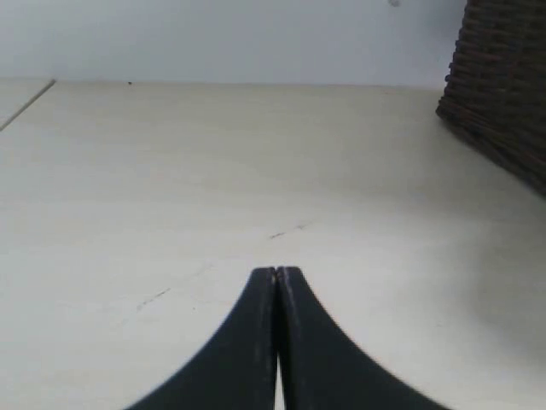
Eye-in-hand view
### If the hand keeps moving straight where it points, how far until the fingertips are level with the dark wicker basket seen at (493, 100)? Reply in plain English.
The approach-axis offset between the TCP and the dark wicker basket seen at (493, 100) is 35.9 cm.

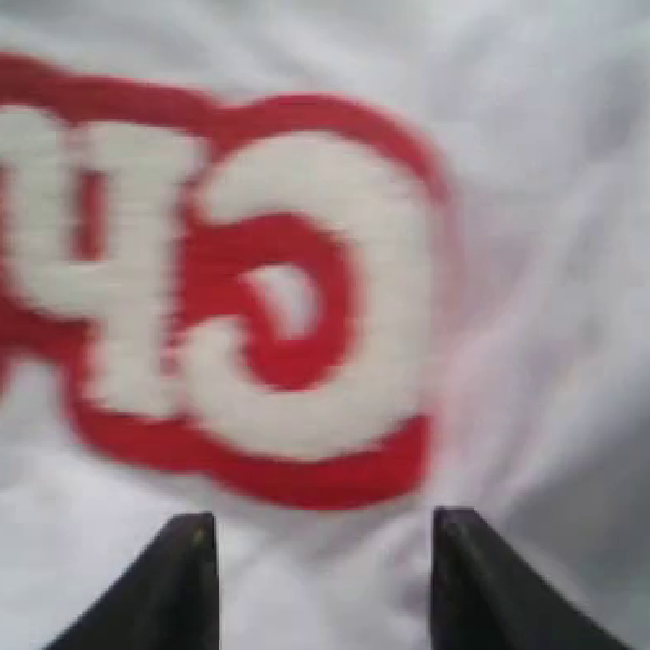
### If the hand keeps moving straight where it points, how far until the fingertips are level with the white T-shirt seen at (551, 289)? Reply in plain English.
The approach-axis offset between the TCP and the white T-shirt seen at (551, 289) is 6.7 cm.

